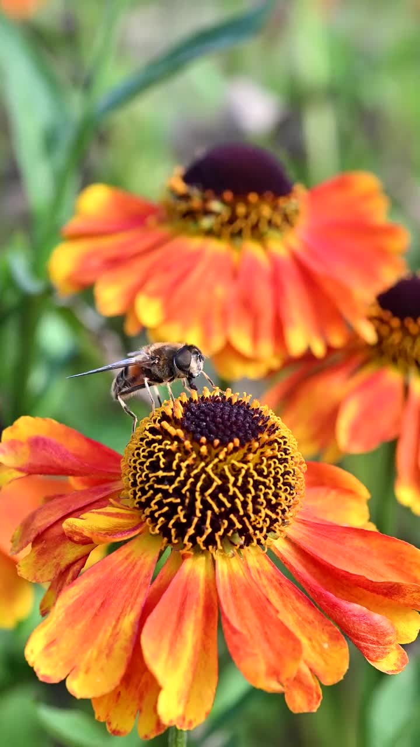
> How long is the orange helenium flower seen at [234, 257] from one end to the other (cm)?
approx. 5 centimetres
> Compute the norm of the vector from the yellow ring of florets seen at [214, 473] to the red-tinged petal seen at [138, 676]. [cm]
approx. 2 centimetres
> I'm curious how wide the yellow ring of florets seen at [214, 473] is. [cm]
approx. 2 centimetres
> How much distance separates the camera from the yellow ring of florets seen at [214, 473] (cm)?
approx. 13 centimetres
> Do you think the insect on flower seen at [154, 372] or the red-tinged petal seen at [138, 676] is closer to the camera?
the red-tinged petal
